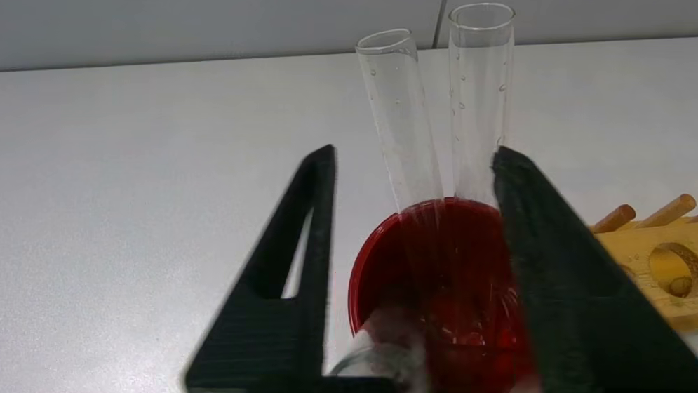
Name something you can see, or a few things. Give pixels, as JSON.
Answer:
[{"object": "cup", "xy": [451, 289]}]

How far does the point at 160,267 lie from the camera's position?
0.263 meters

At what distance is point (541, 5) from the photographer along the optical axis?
30.0 cm

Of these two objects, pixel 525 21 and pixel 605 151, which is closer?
pixel 605 151

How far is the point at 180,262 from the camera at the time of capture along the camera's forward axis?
0.865 ft

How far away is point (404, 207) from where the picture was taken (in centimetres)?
17.9

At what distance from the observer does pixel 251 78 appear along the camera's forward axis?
32.2 centimetres

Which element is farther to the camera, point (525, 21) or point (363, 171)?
point (525, 21)

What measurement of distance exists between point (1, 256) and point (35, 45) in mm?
142

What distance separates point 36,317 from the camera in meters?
0.252

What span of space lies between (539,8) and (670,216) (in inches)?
6.91

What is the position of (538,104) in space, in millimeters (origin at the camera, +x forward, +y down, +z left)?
(309, -65, -134)

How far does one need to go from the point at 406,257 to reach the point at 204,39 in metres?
0.221

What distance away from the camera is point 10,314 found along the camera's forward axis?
0.253 meters

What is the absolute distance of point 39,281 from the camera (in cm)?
26.0

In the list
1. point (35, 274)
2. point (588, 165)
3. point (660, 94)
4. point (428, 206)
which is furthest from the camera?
point (660, 94)

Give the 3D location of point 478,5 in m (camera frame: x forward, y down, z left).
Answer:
(0.292, -0.128, -0.087)

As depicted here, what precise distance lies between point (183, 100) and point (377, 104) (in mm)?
133
